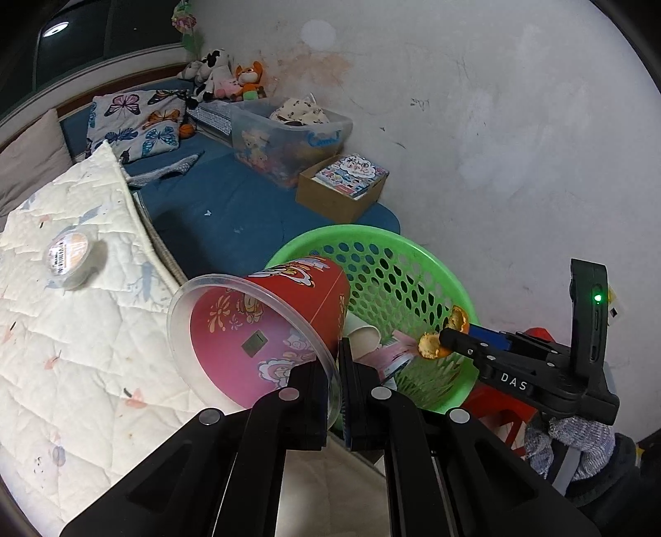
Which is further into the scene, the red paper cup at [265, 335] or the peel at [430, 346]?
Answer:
The peel.
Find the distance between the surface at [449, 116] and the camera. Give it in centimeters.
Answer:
60.1 centimetres.
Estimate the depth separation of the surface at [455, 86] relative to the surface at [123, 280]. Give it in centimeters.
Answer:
34.3 centimetres.
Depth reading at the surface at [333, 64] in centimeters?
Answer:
72.5 centimetres.
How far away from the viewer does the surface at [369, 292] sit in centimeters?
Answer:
42.9 centimetres.
